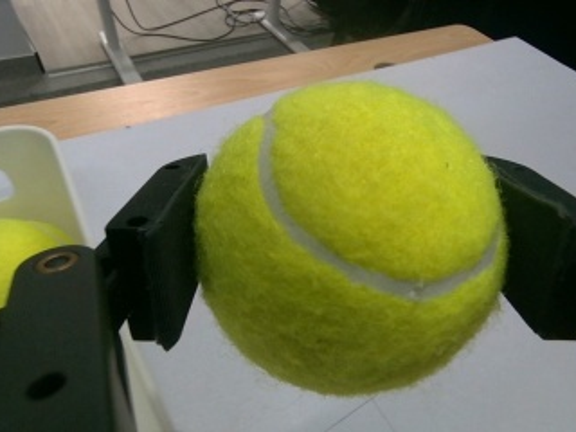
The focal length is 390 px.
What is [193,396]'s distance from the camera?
218 millimetres

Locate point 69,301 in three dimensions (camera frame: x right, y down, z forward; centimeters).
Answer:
(-3.4, 1.3, 6.2)

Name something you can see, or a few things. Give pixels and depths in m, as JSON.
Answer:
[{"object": "tennis ball", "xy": [351, 234], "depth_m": 0.053}, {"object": "bin wall", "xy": [42, 170], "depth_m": 0.219}]

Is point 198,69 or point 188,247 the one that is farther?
point 198,69

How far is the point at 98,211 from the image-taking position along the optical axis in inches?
11.76

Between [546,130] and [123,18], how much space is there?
80.12 inches

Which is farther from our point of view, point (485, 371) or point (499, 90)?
point (499, 90)

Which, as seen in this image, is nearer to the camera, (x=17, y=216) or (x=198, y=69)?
(x=17, y=216)

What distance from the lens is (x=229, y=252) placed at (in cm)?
6.2

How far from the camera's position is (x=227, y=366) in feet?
0.757

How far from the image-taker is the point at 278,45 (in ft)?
6.362

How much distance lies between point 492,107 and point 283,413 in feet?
1.374

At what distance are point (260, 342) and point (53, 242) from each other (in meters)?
0.186

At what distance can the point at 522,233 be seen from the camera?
0.081 m

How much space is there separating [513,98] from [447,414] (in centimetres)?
41.3

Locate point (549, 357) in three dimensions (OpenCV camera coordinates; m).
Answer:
(0.175, 0.095, 0.248)

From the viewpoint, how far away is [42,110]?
404mm

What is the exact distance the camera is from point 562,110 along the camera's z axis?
18.36 inches
